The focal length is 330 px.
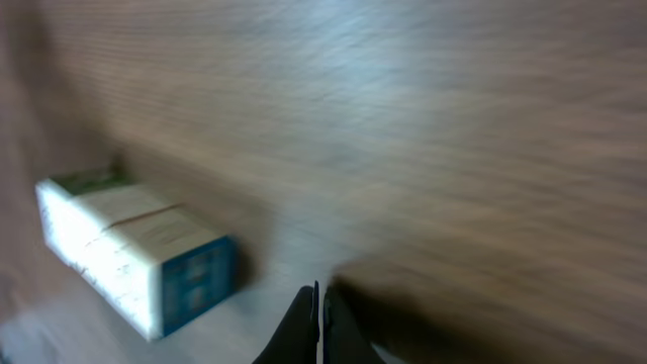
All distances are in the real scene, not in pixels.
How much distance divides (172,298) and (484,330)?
0.289 feet

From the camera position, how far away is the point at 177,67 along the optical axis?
0.117 m

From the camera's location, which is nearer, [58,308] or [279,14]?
[279,14]

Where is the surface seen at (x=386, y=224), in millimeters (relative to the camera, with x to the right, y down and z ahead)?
(16, 11, 82)

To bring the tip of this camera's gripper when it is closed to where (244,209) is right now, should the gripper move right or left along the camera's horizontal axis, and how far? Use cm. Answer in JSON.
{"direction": "left", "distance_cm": 2.6}

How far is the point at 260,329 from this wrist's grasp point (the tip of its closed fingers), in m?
0.038

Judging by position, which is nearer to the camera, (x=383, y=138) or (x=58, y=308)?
(x=383, y=138)

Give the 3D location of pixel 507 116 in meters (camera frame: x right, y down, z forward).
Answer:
(0.036, -0.012, 0.063)

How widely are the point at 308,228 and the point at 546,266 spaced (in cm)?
5.8

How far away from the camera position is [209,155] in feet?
0.380

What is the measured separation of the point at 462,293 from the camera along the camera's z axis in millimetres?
74

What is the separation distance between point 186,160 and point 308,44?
0.068m

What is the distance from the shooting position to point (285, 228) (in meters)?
0.102

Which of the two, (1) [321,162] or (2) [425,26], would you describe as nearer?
(2) [425,26]

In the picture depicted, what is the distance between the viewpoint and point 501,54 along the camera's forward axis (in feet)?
0.200

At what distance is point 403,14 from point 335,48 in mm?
18

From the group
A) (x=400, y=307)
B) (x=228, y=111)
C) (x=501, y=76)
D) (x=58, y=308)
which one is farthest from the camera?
(x=58, y=308)

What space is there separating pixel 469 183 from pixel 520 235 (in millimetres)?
14

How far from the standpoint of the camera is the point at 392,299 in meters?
0.085

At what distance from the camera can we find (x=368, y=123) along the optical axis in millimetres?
79

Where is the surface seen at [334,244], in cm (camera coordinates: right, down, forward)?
(0.4, 1.8, 9.2)

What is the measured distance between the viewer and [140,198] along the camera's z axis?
0.133 m

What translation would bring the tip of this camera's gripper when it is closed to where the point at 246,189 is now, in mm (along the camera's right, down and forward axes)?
(-24, -32, 14)

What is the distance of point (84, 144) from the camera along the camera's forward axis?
0.575 ft

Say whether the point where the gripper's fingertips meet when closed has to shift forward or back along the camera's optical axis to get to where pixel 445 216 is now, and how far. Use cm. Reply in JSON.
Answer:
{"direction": "back", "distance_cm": 2.2}

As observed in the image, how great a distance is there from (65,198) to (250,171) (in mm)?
78

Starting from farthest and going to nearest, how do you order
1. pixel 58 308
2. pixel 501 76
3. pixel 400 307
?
pixel 58 308
pixel 400 307
pixel 501 76
